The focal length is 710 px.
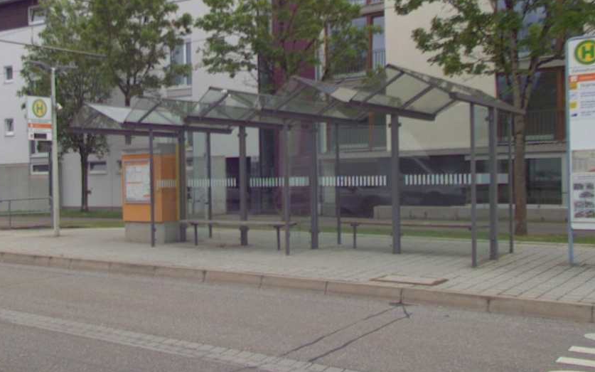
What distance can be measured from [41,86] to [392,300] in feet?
80.4

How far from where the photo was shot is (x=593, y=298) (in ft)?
27.0

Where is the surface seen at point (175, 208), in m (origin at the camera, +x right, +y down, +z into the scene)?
(-2.48, 0.46, 14.26)

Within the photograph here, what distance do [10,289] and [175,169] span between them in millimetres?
5034

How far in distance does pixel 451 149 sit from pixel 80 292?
18695 millimetres

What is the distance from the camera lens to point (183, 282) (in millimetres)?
10299

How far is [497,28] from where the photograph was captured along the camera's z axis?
21.1m

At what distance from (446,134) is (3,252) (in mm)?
17244

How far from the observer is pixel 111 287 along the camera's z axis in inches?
393

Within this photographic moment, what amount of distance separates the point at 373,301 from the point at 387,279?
0.72 meters

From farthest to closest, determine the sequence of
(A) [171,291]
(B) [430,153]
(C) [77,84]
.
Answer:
(C) [77,84] > (B) [430,153] > (A) [171,291]

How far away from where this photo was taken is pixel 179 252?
12.7m

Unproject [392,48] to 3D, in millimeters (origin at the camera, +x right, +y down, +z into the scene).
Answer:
(3380, -4950, 27203)

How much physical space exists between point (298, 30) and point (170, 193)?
8.74 meters

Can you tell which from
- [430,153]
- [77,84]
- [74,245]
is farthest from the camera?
[77,84]

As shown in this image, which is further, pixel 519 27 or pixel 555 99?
pixel 555 99

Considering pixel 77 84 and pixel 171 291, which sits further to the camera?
pixel 77 84

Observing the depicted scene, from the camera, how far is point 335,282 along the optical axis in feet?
30.6

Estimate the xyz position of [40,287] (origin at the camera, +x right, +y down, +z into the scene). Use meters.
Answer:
(-3.83, 1.48, 10.16)

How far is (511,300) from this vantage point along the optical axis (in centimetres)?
823

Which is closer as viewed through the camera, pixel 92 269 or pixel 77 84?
pixel 92 269

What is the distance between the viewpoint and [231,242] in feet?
46.9

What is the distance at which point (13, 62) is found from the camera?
34.9m
